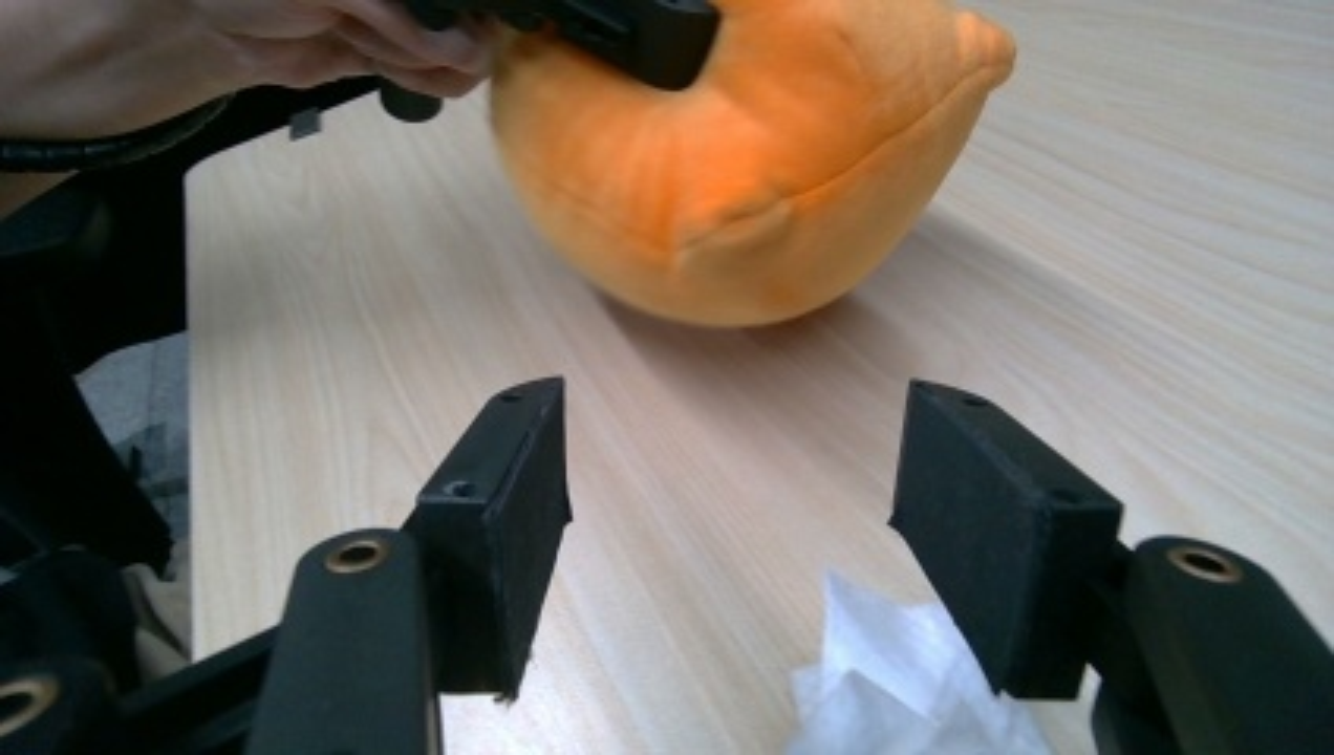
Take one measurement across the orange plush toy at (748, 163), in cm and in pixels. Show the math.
Real size ≈ 12.9 cm
Edge pixels: (508, 163), (951, 163)
Apparent size = 951 - 508 = 443 px
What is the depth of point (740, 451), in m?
0.214
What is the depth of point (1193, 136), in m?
0.282
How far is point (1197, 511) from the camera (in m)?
0.174
